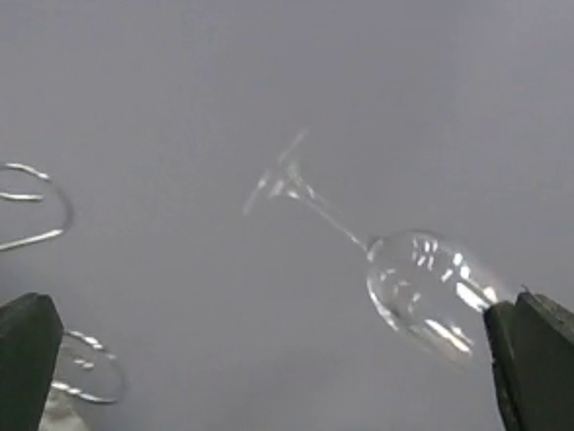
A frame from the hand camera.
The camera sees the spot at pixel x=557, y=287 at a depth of 74.9 centimetres.
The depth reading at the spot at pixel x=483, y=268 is 76.5 centimetres.
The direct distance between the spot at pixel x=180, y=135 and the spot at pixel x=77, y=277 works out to 21.0 centimetres.
